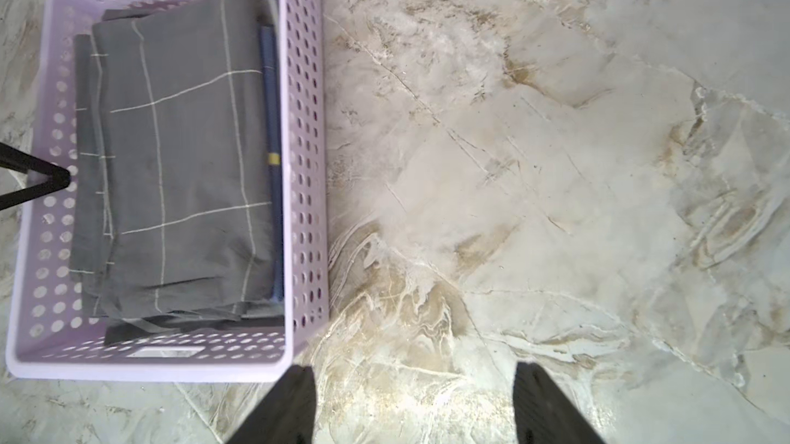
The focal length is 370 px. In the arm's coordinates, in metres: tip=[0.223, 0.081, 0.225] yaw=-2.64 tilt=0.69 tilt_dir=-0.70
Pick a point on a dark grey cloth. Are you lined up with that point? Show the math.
Dark grey cloth: at (174, 229)
Spot straight below the gripper: (493, 288)
Error right in the image: about -0.252 m
Error up in the image: about 0.042 m
Image right, in the arm's axes = (cos(yaw), sin(yaw)) = (cos(-2.64), sin(-2.64)) = (-0.877, -0.481)
Image up, in the arm's axes = (-sin(yaw), cos(yaw)) = (0.481, -0.877)
Move = error right * image right + error up * image up = -0.252 * (-0.877, -0.481) + 0.042 * (0.481, -0.877) = (0.241, 0.084) m
Target = tip + move = (0.223, 0.081) + (0.241, 0.084) = (0.464, 0.165) m
Distance to move = sqrt(0.241^2 + 0.084^2) = 0.255 m
Lined up (within 0.02 m)? 0.255 >= 0.02, so no
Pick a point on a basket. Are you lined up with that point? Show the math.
Basket: at (54, 340)
Spot straight below the gripper: (493, 288)
Error right in the image: about -0.366 m
Error up in the image: about -0.047 m
Image right, in the arm's axes = (cos(yaw), sin(yaw)) = (cos(-2.64), sin(-2.64)) = (-0.877, -0.481)
Image up, in the arm's axes = (-sin(yaw), cos(yaw)) = (0.481, -0.877)
Move = error right * image right + error up * image up = -0.366 * (-0.877, -0.481) + (-0.047) * (0.481, -0.877) = (0.298, 0.217) m
Target = tip + move = (0.223, 0.081) + (0.298, 0.217) = (0.521, 0.298) m
Distance to move = sqrt(0.298^2 + 0.217^2) = 0.369 m
Lined up (within 0.02 m)? 0.369 >= 0.02, so no
